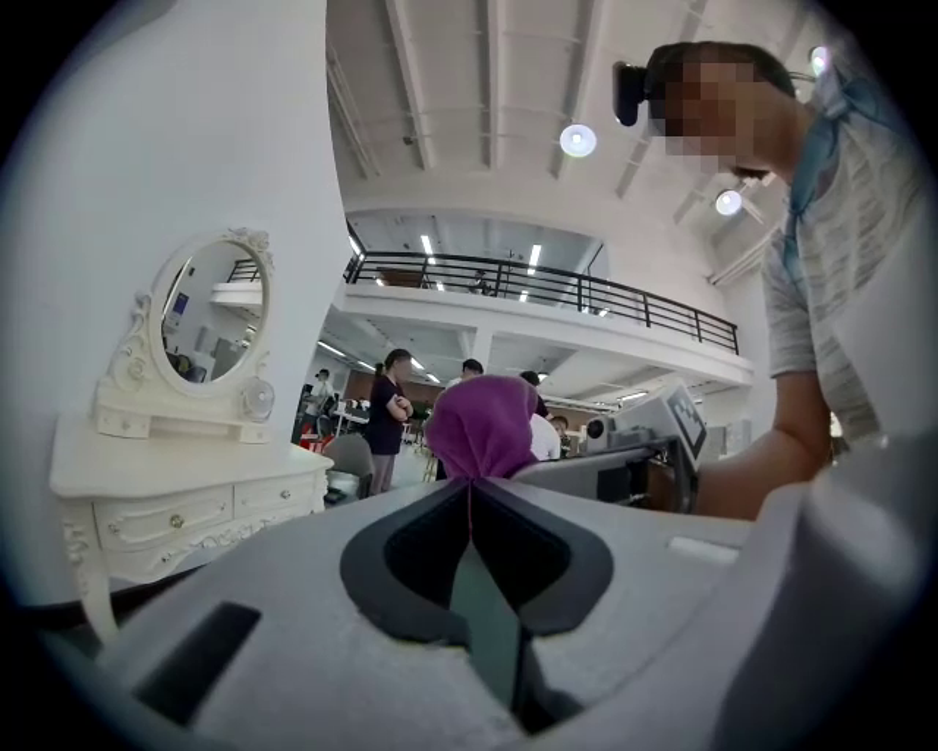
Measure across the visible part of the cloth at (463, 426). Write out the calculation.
True size ≈ 6.0 cm
Endpoints: (427, 426), (531, 426)
Apparent size = 531 - 427 = 104 px
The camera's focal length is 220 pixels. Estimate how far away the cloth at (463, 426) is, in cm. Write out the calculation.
Depth = focal length · true size / apparent size = 220 · 6.0 / 104 = 12.7 cm
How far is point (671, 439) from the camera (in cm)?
12.0
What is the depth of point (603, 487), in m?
0.11
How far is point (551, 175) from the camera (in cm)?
350.6
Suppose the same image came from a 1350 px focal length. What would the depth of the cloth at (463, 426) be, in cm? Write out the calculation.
Depth = focal length · true size / apparent size = 1350 · 6.0 / 104 = 77.9 cm
